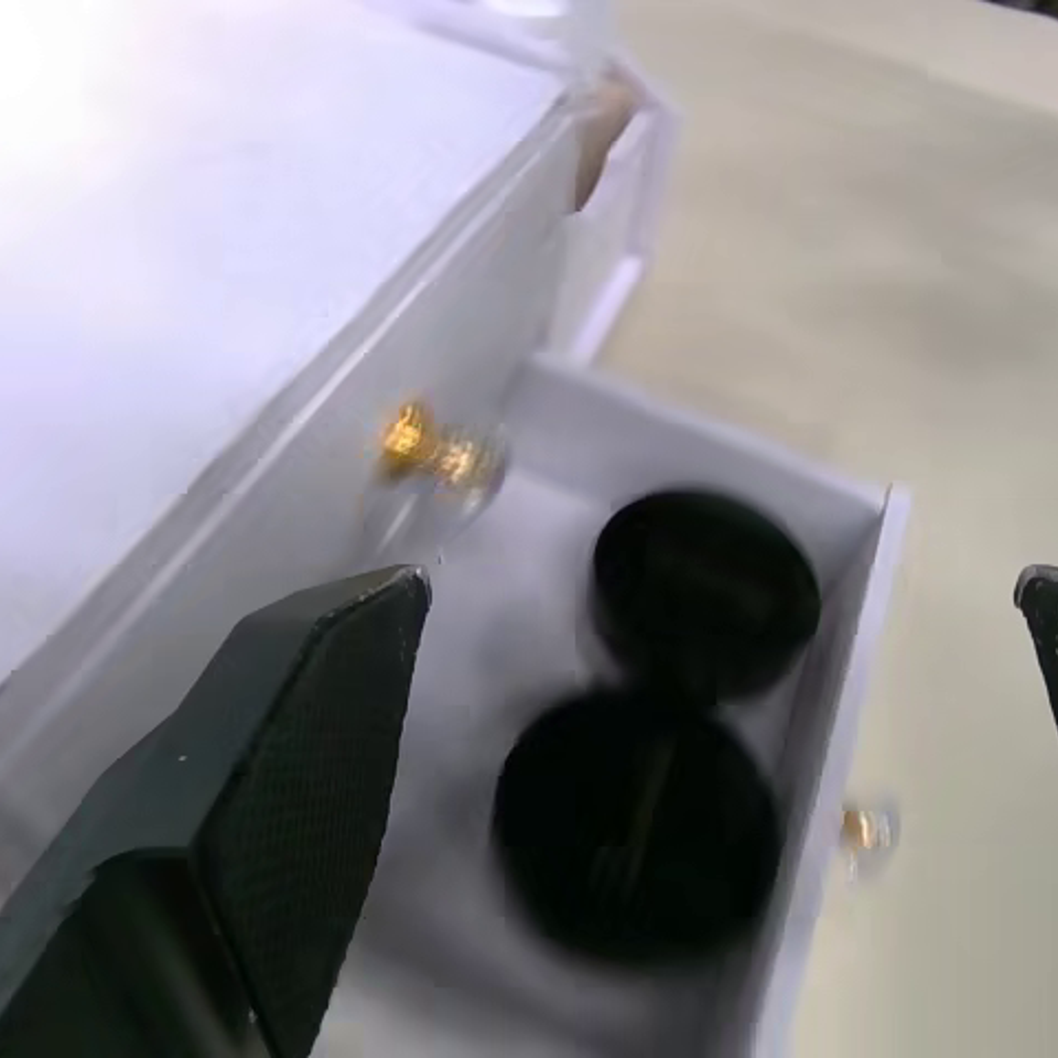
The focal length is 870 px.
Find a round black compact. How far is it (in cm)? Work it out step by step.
Location: (706, 600)
Edges: (595, 545), (805, 643)
Size in the image = √((805 - 595)² + (643 - 545)²) = 232 px
True size ≈ 5.2 cm
Distance from the camera = focal length × true size / size in the image = 870 × 5.2 / 232 = 19.5 cm
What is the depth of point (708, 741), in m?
0.171
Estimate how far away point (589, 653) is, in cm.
21.4
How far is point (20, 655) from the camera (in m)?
0.082
